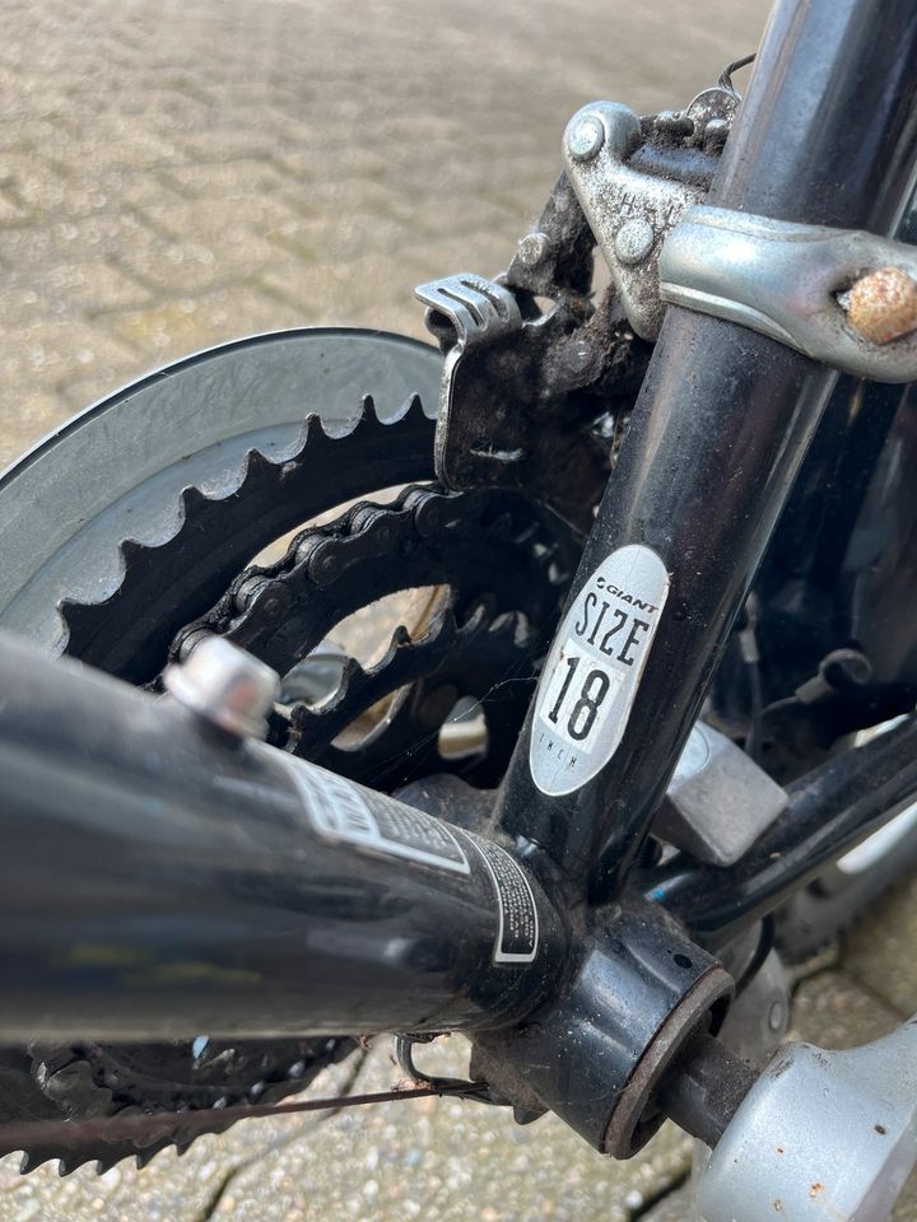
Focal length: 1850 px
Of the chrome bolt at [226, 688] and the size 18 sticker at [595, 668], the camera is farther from the size 18 sticker.
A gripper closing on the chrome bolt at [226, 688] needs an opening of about 1.0 centimetres.
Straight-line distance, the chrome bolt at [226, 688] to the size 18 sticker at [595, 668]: 8.5 centimetres.
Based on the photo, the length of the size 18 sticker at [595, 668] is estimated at 4.4 centimetres.
